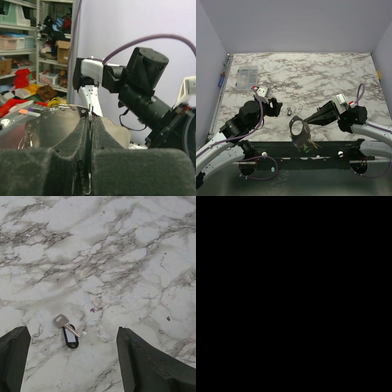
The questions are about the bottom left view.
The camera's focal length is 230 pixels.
Q: Would the black tag at (69,333) be more than 90 centimetres from the camera in this shot?
(A) No
(B) Yes
A: A
Q: What's the z-distance of point (187,376) from the camera?
(A) 3 centimetres
(B) 7 centimetres
A: B
Q: Where along the depth axis is point (41,258), counting from the camera?
(A) 43 centimetres
(B) 71 centimetres
A: A
Q: Could you estimate how far point (48,282) is from the camera?
(A) 41 centimetres
(B) 90 centimetres
A: A
Q: How far back from the lens is the marble table at (81,231)?
(A) 49 centimetres
(B) 214 centimetres
(C) 131 centimetres
(D) 80 centimetres
A: A
Q: Tell me the distance from the camera to point (152,283).
(A) 25 centimetres
(B) 48 centimetres
(C) 13 centimetres
(D) 7 centimetres
A: B
